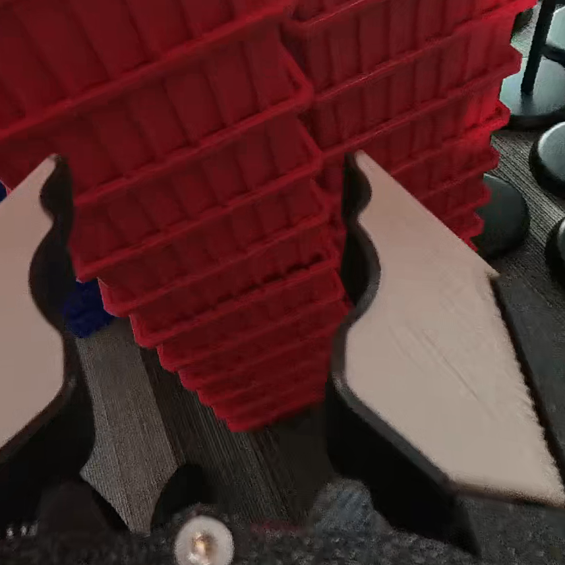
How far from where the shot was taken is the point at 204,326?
0.664 m

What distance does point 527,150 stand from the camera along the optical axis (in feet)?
4.452

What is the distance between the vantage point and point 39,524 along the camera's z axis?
6.3cm

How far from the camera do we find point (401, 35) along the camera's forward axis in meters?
0.532

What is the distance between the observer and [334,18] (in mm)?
465

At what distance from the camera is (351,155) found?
143 millimetres

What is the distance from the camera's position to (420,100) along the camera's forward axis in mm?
630
